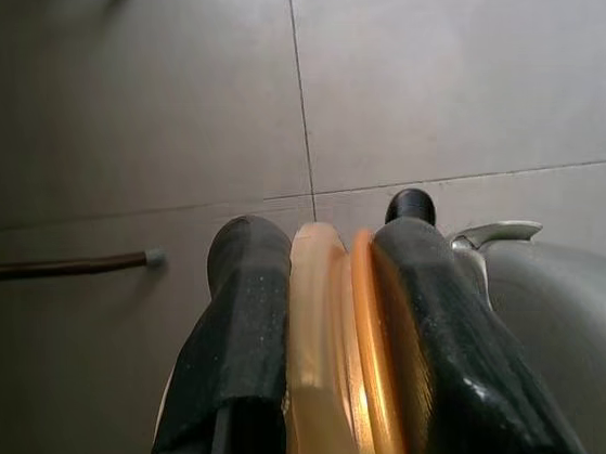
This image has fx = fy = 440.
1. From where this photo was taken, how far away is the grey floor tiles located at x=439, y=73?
62 centimetres.
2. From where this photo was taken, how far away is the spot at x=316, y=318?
8 centimetres.
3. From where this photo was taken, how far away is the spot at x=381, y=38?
62 centimetres.
